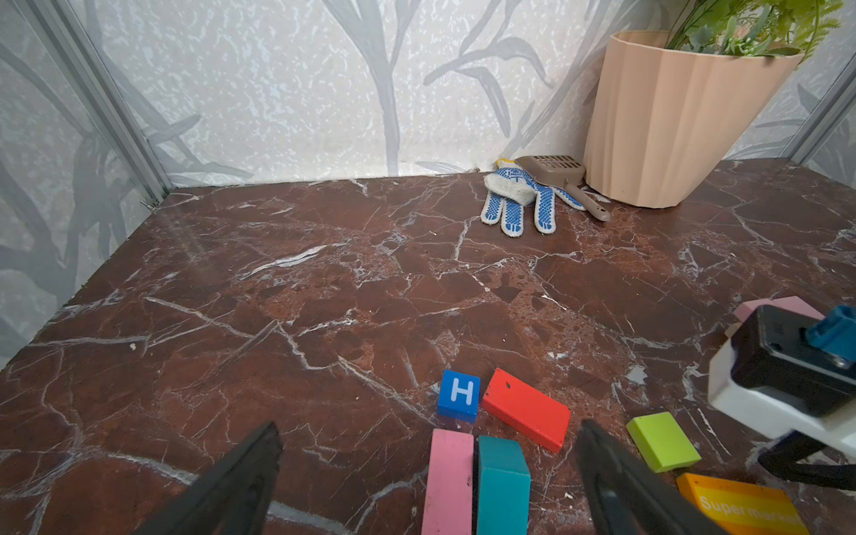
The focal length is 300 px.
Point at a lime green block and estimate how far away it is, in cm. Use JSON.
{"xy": [667, 450], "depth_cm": 20.5}
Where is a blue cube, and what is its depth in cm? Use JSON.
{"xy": [459, 387], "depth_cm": 23.6}
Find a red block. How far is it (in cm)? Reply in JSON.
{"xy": [527, 409], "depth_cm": 22.4}
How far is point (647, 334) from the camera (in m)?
0.291
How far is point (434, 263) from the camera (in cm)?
36.1
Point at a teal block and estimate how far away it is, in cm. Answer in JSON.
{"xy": [504, 471], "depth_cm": 18.4}
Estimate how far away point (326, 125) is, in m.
0.495
